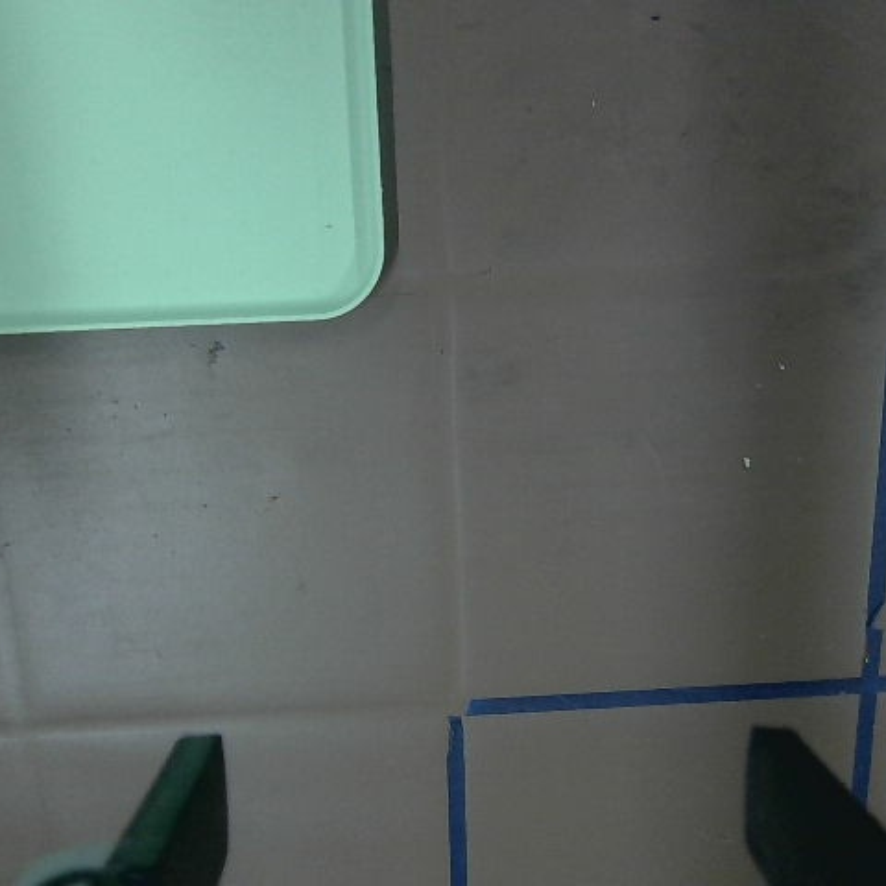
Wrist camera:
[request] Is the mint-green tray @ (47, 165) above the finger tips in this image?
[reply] Yes.
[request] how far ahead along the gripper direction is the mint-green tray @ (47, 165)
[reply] Roughly 0.265 meters.
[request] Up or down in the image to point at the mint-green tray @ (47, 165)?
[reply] Up.
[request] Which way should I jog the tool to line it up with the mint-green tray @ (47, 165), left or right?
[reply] Left.
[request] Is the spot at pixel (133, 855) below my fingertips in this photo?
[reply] Yes.
